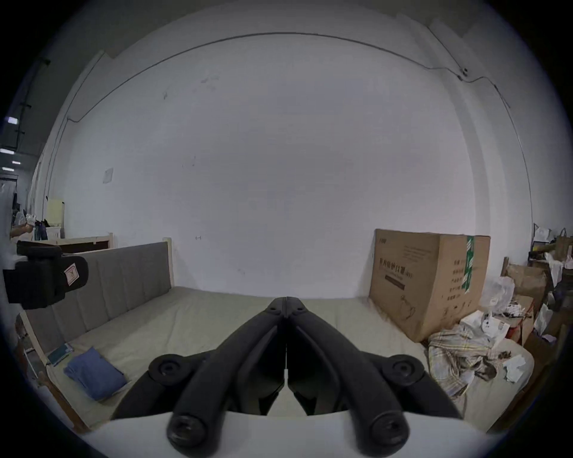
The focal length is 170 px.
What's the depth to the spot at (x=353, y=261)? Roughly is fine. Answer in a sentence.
The spot at (x=353, y=261) sits 110 centimeters from the camera.
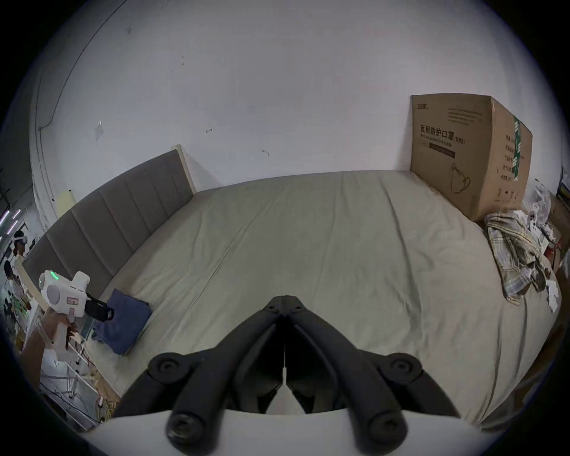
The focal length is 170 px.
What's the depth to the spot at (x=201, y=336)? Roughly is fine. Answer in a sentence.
The spot at (x=201, y=336) sits 27 centimeters from the camera.
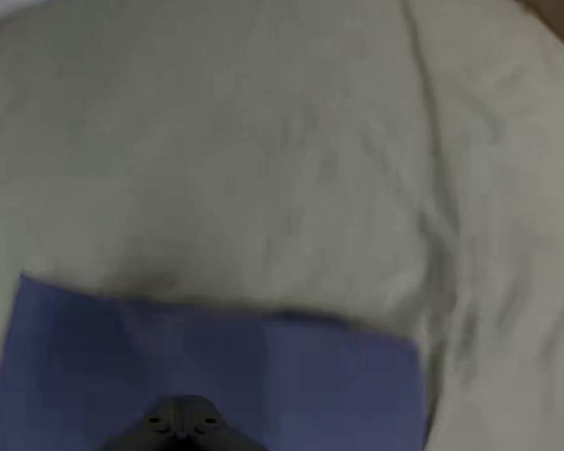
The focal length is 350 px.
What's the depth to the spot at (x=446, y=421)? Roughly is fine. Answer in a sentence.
The spot at (x=446, y=421) sits 16 centimeters from the camera.
